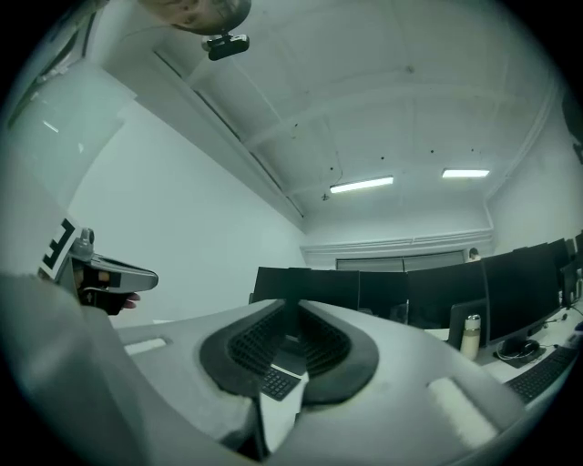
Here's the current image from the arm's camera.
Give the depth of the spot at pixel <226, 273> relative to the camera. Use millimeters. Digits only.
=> 1676
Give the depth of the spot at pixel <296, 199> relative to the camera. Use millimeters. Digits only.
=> 3995
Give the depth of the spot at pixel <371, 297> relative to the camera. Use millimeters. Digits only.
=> 806
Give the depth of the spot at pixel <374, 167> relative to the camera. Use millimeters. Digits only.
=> 2600
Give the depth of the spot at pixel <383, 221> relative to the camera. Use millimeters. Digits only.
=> 3198
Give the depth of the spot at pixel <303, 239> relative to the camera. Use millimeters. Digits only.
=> 4071
